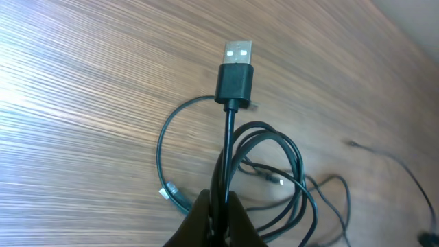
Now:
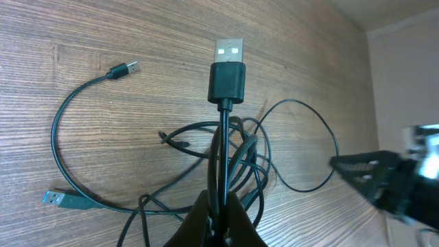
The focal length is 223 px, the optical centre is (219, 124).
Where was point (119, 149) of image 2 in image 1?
hidden
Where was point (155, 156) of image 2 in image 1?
[249, 181]
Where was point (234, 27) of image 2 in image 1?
[338, 77]
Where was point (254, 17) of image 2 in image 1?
[358, 71]
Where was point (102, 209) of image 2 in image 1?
hidden
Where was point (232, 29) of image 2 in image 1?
[336, 79]
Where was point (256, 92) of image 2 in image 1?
[346, 143]
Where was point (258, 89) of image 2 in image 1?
[348, 140]
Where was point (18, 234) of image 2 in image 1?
[143, 214]
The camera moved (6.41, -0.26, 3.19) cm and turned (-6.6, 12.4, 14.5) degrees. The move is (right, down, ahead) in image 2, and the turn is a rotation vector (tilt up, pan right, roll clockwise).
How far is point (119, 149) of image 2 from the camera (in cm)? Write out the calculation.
Same point in image 1: hidden, so can't triangulate
Estimated depth ≈ 23.7 cm
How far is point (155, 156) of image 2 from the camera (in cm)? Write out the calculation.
Same point in image 1: (249, 181)
Lens distortion: small
Without the rotation = (249, 181) rotated by (6.6, -12.4, -14.5) degrees = (211, 151)
Disparity in x = 211 − 155 = 56 px
Pixels from centre = 211 − 219 = -8 px
Depth = (focal length × move right − pixels from centre × move ahead) ÷ disparity = (223 × 6.41 − (-8) × 3.19) ÷ 56 = (1429.43 − (-25.52)) ÷ 56 = 1454.95 ÷ 56 = 26.0 cm
